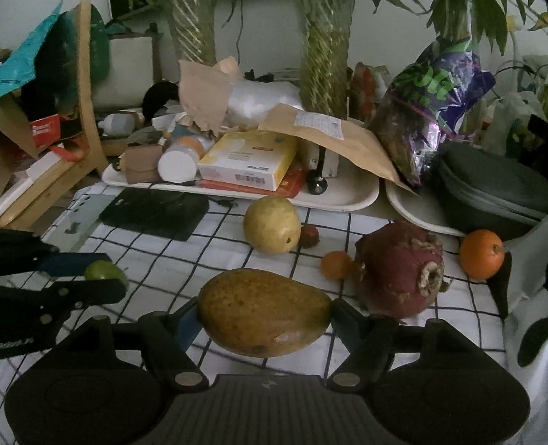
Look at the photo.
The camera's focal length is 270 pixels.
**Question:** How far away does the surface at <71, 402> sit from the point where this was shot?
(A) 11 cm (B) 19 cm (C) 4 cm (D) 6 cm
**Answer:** (C)

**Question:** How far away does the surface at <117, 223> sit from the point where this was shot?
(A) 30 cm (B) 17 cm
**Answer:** (A)

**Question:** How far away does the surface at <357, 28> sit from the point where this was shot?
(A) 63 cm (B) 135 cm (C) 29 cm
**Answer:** (A)

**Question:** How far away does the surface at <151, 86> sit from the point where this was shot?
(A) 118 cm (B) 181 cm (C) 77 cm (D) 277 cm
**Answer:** (C)

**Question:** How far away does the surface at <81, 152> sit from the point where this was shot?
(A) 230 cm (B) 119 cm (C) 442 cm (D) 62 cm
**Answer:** (D)

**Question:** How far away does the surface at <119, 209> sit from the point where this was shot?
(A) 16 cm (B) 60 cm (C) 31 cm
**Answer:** (C)

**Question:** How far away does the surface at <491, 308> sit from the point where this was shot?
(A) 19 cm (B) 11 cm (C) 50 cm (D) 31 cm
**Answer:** (A)

